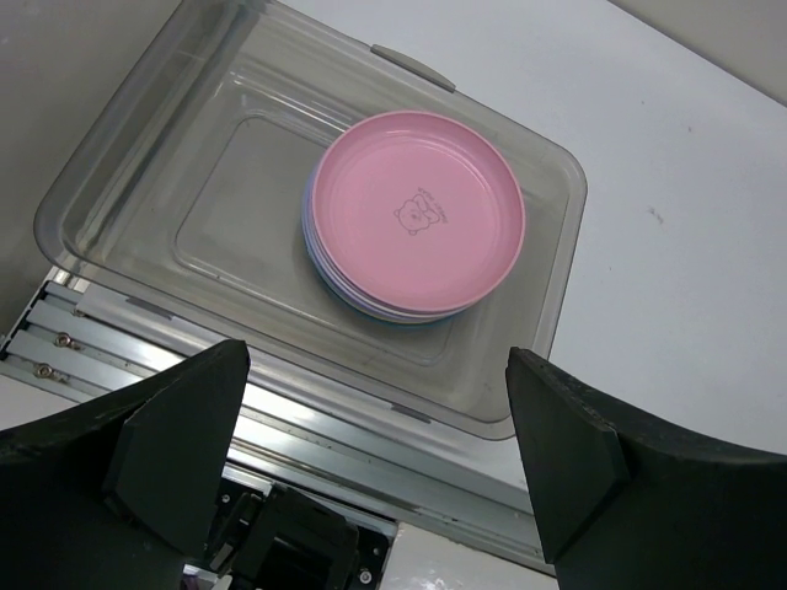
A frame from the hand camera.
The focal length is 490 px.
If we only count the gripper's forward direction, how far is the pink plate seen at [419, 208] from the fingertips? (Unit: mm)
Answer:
About 278 millimeters
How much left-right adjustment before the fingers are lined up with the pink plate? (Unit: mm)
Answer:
29 millimeters right
